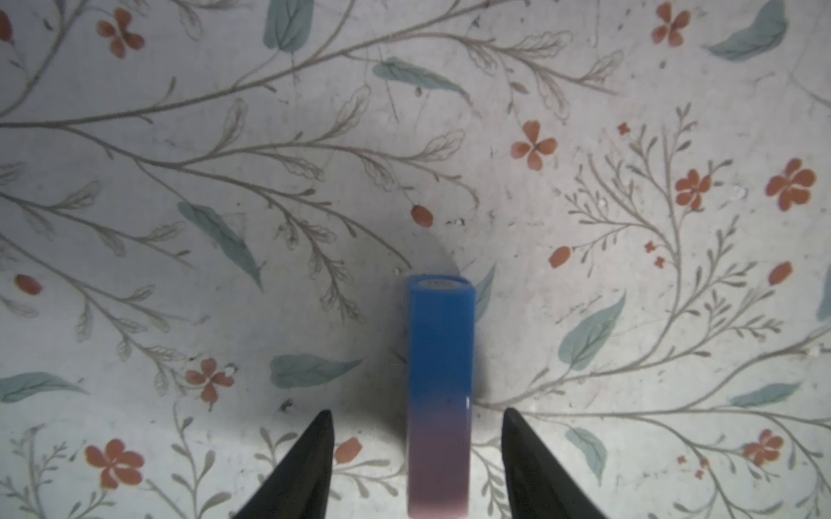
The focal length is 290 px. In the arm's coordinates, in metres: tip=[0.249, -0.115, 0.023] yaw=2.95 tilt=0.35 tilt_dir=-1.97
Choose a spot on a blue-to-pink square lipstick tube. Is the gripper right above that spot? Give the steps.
Blue-to-pink square lipstick tube: pixel (446, 455)
Going straight down, the gripper lands at: (415, 424)
Gap right in the image: about 0.008 m
Gap up in the image: about -0.001 m
Image right, in the arm's axes = (cos(yaw), sin(yaw)) = (cos(2.95), sin(2.95)) = (-0.982, 0.190)
Image up, in the arm's axes = (-sin(yaw), cos(yaw)) = (-0.190, -0.982)
Move = gap right * image right + gap up * image up = 0.008 * (-0.982, 0.190) + (-0.001) * (-0.190, -0.982) = (-0.008, 0.003) m
Goal = tip + move = (0.249, -0.115) + (-0.008, 0.003) = (0.241, -0.112) m
Length of the move = sqrt((-0.008)^2 + 0.003^2) = 0.009 m
Lined up (within 0.02 m)? 0.009 < 0.02, so yes
